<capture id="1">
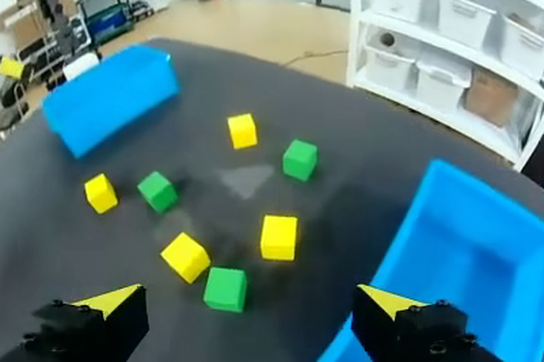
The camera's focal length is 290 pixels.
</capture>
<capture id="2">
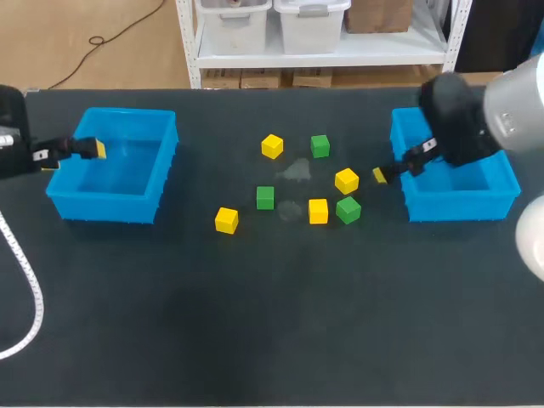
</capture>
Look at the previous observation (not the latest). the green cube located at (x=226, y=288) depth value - 22.5 cm
